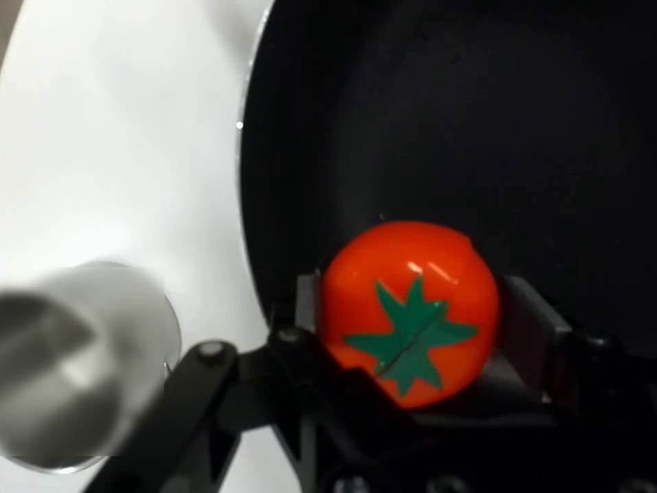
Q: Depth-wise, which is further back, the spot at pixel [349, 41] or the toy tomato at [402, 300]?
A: the spot at pixel [349, 41]
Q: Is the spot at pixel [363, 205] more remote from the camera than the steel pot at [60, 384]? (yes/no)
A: no
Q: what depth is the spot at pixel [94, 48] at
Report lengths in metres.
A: 0.269 m
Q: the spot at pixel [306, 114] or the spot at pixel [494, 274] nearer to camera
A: the spot at pixel [306, 114]
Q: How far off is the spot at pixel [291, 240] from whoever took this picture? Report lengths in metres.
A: 0.202 m
